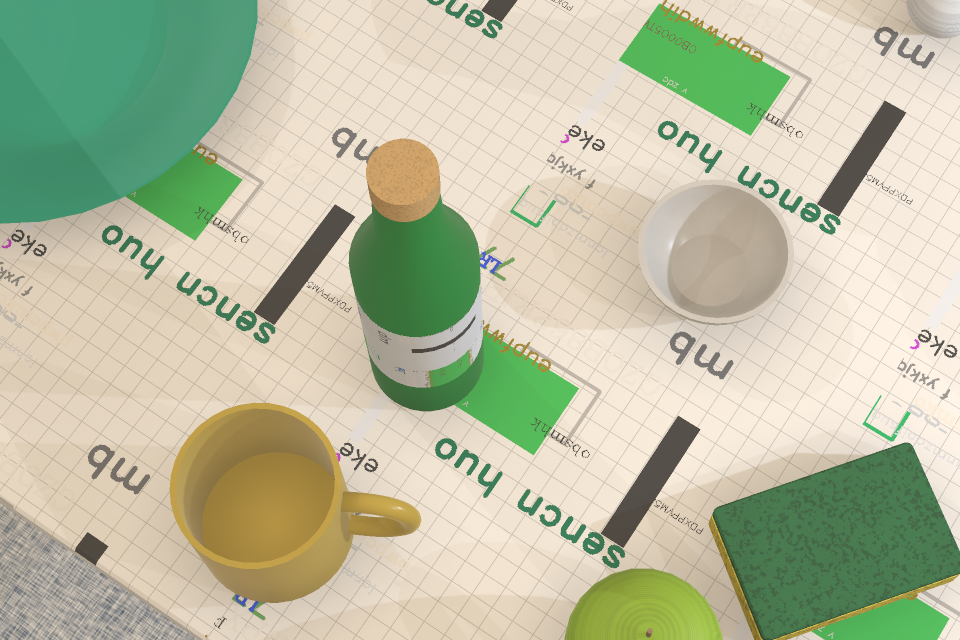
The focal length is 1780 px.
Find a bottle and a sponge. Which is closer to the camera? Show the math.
Bottle: at (417, 283), depth ≈ 78.7 cm
Sponge: at (835, 544), depth ≈ 88.0 cm
Depths: 78.7 < 88.0
Answer: bottle
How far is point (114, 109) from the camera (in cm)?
99.5
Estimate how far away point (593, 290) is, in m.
0.957
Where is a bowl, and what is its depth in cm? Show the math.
Pixel: (715, 252)
Edges: (661, 198), (769, 305)
Size in pixels = sqrt((769 - 661)^2 + (305 - 198)^2) = 152 px
Physical size ≈ 8.0 cm
Distance from the camera = focal length * physical size / size in pixels = 1780 * 8.0 / 152 = 93.7 cm
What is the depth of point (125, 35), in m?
1.011
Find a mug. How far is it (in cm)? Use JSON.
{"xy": [273, 503], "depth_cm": 91.5}
